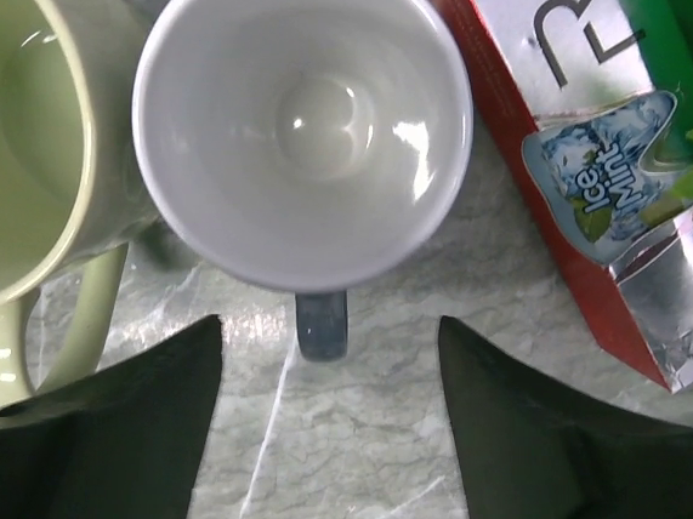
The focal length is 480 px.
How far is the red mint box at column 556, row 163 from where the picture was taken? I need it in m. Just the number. 0.145
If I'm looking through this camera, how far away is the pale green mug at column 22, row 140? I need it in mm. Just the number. 176
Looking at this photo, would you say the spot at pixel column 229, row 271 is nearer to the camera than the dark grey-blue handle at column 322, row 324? yes
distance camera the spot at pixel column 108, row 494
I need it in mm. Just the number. 80
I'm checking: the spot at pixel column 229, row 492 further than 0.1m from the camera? yes
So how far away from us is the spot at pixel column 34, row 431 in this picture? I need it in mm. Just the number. 62
